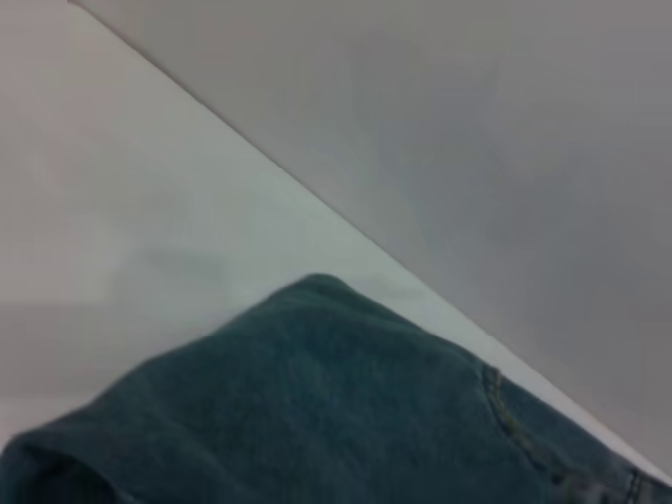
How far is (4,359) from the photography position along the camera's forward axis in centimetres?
29.4

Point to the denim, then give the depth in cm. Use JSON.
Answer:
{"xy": [314, 410], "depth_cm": 28.9}

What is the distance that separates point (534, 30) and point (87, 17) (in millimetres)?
471

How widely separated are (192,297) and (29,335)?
8.2 centimetres

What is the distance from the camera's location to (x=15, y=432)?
0.878ft

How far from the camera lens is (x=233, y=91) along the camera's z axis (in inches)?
19.62

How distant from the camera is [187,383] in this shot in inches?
10.98

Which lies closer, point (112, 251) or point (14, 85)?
point (112, 251)

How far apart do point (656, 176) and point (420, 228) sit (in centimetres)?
14.6

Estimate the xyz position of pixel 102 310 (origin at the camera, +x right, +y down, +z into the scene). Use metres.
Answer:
(-0.125, 0.029, 0.332)

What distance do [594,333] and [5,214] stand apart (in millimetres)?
337

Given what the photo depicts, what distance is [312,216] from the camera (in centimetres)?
44.6

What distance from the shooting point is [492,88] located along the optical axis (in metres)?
0.34

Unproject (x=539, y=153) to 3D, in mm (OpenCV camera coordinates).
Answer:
(103, -53, 335)

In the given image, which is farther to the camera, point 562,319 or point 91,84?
point 91,84

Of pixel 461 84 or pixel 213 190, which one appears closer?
pixel 461 84

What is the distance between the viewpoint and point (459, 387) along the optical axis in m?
0.33

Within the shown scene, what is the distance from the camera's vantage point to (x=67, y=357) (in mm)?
303
